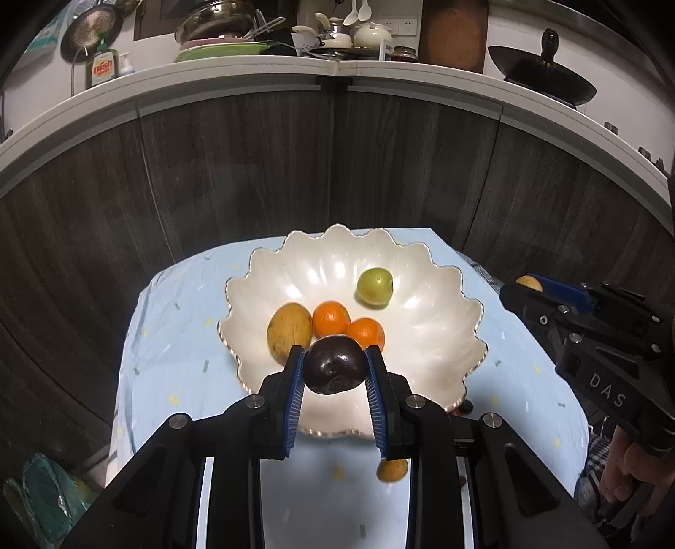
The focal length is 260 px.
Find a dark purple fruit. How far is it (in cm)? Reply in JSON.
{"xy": [336, 362], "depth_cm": 10.2}
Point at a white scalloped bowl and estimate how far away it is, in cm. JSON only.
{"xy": [430, 323], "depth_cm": 31.1}
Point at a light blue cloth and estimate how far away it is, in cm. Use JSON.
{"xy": [324, 496], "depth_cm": 17.5}
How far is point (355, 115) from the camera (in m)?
0.50
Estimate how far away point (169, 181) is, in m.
0.35
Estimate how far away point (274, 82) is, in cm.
38.3
